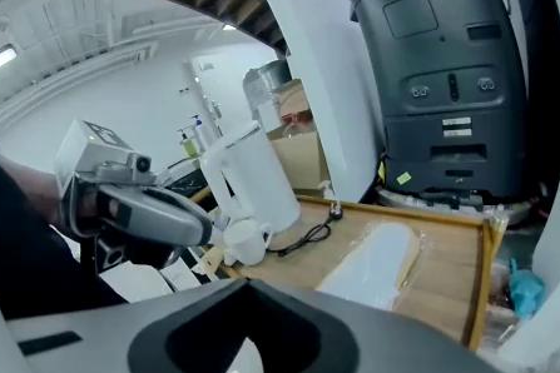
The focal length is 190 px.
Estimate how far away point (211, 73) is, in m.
3.068
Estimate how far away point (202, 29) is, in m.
2.582
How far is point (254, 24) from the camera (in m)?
1.982
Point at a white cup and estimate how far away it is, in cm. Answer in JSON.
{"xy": [246, 240], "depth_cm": 38.2}
